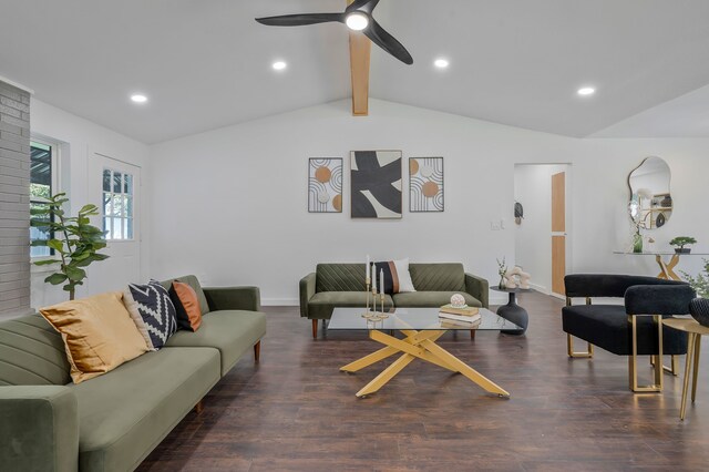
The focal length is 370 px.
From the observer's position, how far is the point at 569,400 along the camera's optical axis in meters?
2.44

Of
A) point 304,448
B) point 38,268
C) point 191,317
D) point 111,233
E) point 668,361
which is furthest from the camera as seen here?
point 111,233

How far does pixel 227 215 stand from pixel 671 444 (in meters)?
5.30

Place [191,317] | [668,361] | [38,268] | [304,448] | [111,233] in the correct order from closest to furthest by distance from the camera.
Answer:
[304,448], [191,317], [668,361], [38,268], [111,233]

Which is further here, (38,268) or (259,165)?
(259,165)

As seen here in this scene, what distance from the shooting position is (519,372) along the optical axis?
2.92 m

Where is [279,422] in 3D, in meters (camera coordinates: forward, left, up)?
(2.17, 0.44, -1.10)

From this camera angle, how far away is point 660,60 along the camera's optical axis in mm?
3334

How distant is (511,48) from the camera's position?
3539 millimetres

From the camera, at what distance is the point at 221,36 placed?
3375 millimetres

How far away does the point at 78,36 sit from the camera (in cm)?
293

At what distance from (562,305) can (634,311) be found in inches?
133

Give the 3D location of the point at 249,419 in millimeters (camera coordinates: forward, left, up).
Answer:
(2213, 628, -1100)

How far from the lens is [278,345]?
366 centimetres

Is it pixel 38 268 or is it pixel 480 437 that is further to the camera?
pixel 38 268

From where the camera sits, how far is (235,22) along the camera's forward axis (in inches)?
128

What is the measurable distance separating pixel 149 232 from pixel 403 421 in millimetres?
4960

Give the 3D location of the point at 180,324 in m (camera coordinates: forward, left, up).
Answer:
(2.63, 1.24, -0.63)

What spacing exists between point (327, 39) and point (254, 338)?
303 cm

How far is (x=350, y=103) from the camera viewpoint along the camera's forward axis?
5.57m

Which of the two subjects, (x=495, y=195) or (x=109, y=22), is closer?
(x=109, y=22)

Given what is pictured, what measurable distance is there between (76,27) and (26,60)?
69 centimetres

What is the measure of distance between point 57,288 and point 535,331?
207 inches
